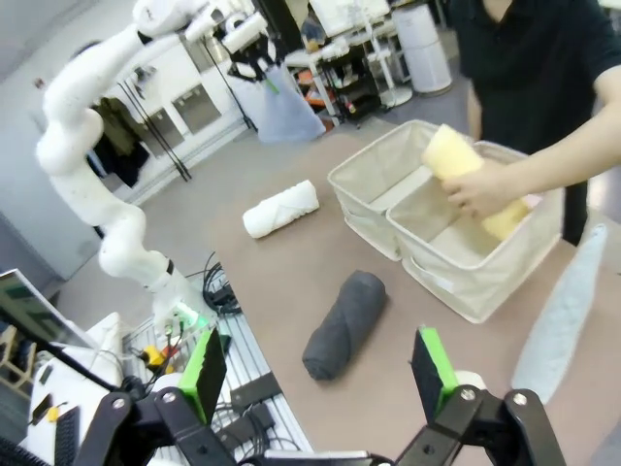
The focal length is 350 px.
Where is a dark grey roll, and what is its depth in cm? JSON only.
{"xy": [345, 322], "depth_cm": 57.8}
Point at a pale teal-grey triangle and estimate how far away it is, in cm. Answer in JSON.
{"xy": [566, 316], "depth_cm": 37.1}
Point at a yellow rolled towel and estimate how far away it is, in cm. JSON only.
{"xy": [452, 155], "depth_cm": 54.5}
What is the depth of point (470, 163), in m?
0.543
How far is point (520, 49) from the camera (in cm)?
51.3
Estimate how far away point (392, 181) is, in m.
0.882
